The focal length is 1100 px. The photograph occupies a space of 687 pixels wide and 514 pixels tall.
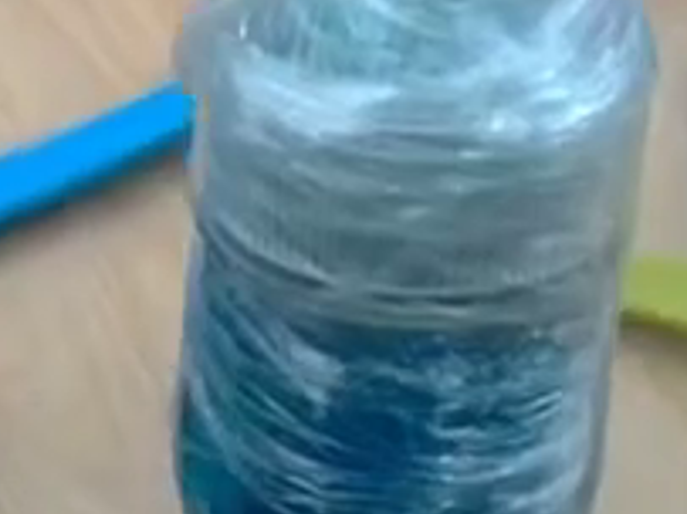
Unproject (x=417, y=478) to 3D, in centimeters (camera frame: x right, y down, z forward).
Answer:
(0.5, 1.6, 8.0)

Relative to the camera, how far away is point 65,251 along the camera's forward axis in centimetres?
27.1

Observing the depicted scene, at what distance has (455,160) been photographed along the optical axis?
7.5 cm

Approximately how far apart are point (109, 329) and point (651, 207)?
0.137 metres

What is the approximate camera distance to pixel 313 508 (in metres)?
0.081

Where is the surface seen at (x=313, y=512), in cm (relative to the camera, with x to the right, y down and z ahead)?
(-0.2, 1.9, 8.1)

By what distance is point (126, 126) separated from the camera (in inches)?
10.70

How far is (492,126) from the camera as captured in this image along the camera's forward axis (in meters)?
0.075

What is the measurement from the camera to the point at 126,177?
282mm

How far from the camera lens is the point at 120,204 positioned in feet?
0.914

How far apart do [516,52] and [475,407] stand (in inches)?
0.98

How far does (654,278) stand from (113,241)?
0.431 feet

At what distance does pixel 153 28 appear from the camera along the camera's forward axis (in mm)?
306

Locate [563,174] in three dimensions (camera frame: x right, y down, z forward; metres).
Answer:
(0.015, -0.005, 0.077)

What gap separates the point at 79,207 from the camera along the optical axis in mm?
278
